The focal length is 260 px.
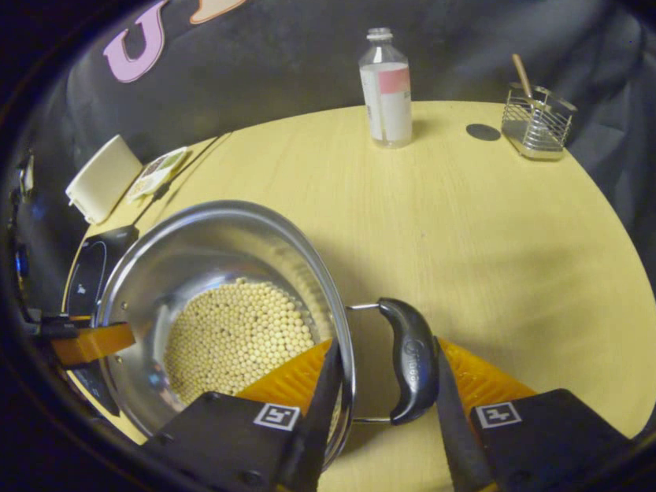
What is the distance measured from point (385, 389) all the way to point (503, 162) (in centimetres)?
31.8

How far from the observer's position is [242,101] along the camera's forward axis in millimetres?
425

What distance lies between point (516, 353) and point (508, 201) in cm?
18.0

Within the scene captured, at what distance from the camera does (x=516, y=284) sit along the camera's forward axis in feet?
0.551

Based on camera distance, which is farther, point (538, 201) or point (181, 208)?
point (181, 208)

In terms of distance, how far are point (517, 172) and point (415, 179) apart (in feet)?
0.439

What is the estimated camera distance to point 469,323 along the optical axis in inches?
6.55

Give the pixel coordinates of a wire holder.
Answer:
(537, 120)

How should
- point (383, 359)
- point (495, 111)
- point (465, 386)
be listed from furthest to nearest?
point (495, 111) > point (383, 359) > point (465, 386)

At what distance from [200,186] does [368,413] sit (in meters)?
0.438

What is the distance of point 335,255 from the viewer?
239mm

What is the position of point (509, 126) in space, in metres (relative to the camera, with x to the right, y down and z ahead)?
(0.246, -0.197, 0.250)

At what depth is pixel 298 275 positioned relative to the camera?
7.15 inches

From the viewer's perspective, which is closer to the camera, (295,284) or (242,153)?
(295,284)

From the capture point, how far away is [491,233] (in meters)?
0.202

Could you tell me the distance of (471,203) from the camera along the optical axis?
8.99 inches

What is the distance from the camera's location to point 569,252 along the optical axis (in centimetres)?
16.1

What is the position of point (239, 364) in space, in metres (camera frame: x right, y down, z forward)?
(-0.084, 0.117, 0.193)

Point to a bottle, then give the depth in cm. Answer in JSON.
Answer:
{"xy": [385, 88], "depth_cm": 23.7}
